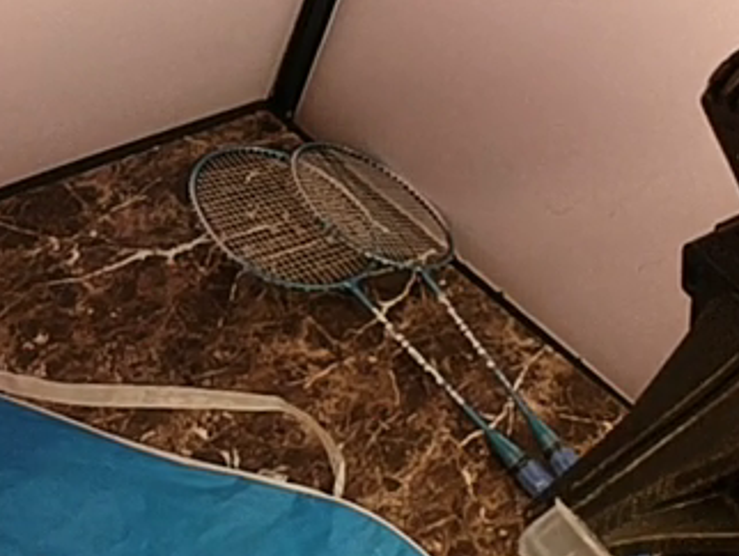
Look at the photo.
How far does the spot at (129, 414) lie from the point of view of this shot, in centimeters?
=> 63.5 cm
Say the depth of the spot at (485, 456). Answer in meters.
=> 0.735 m
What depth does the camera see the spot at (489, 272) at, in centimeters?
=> 99.3 cm
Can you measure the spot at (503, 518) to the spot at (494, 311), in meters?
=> 0.268 m
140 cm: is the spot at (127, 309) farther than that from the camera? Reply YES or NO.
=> NO
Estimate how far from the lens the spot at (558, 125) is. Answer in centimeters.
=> 85.4 cm
